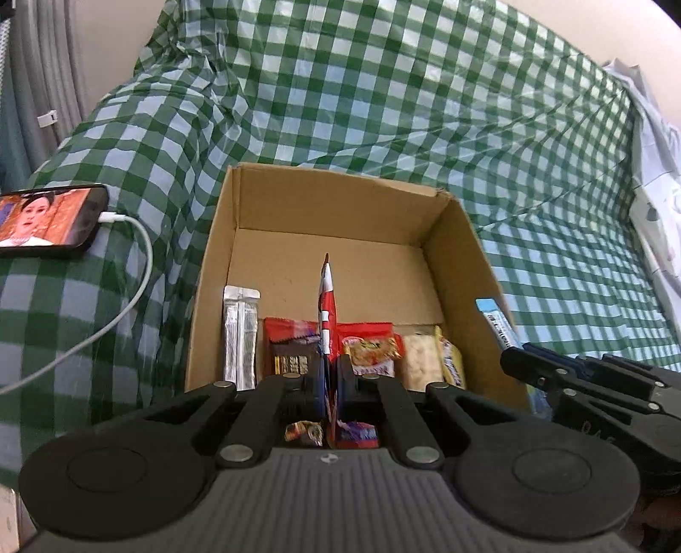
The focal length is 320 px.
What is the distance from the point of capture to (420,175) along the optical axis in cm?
54.7

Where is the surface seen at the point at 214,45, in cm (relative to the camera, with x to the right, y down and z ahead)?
(-20.9, -42.9, 41.9)

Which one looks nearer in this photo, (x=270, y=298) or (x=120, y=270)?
(x=120, y=270)

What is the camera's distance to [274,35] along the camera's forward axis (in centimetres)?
42.5

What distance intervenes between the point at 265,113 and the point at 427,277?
0.408m

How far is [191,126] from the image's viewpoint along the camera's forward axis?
14.94 inches

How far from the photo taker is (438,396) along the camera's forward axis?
0.087 meters

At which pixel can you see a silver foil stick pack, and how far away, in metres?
[240,336], 0.297 metres

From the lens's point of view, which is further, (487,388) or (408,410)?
(487,388)

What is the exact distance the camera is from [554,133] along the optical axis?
54.5 cm

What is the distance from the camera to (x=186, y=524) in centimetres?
3.6

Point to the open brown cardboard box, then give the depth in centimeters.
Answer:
(464, 272), 34.6 centimeters

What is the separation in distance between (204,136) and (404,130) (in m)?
0.358

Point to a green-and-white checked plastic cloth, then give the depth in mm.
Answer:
[382,106], 526 mm

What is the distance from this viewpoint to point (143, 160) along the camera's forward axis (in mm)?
285

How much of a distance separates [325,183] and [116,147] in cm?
24.8

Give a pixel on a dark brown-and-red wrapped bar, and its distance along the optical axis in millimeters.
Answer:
[291,348], 292 millimeters

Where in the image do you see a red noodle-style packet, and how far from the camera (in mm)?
(370, 347), 310 mm

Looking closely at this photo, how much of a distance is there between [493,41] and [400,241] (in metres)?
0.493

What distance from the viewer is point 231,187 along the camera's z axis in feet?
1.065

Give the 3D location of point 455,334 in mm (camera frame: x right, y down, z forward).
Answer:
(147, 60, 353)

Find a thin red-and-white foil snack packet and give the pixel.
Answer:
(327, 315)

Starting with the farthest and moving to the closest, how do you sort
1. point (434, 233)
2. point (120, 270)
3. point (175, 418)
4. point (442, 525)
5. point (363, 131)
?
point (363, 131) > point (434, 233) > point (120, 270) > point (175, 418) > point (442, 525)
